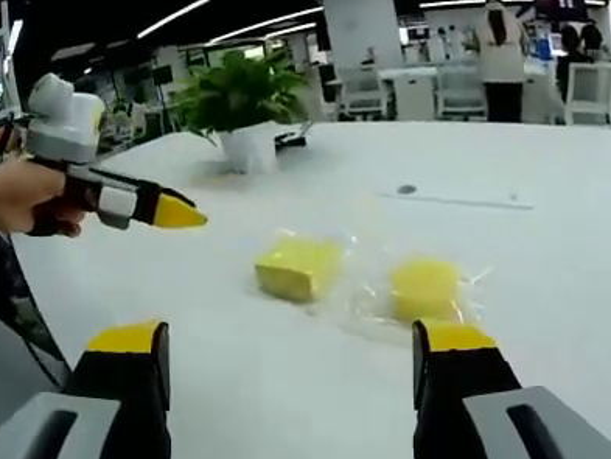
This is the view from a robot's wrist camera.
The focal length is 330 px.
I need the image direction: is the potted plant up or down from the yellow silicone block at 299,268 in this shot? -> Up.
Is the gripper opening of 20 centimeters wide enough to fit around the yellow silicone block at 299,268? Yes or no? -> Yes.
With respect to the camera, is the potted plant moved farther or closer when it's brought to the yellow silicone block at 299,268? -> Closer.
